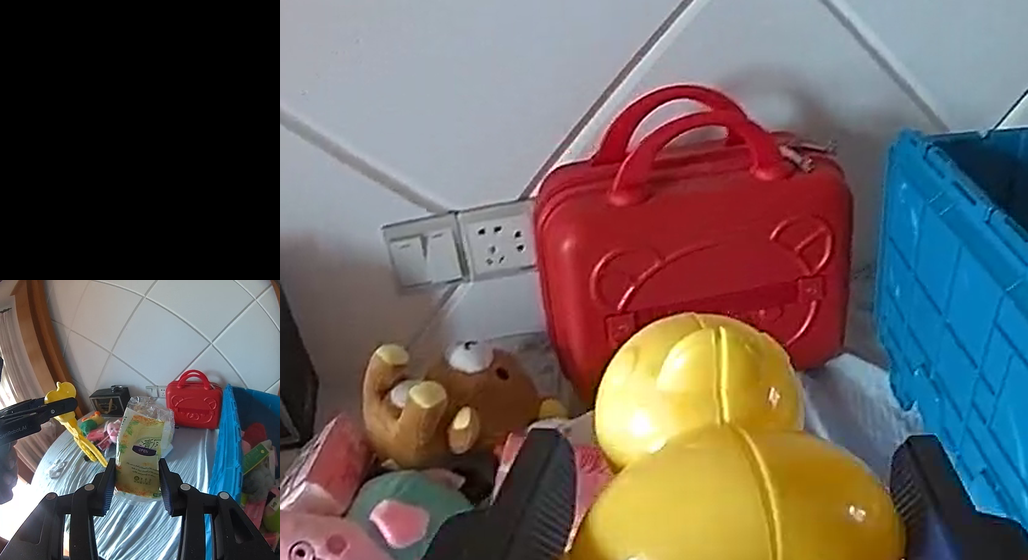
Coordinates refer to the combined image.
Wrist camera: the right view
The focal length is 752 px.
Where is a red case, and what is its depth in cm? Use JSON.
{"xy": [693, 262], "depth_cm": 64.7}
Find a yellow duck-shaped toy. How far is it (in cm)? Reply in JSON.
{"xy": [730, 555], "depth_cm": 9.0}
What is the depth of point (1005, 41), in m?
0.803
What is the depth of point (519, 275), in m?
0.765
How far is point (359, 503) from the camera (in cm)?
53.3
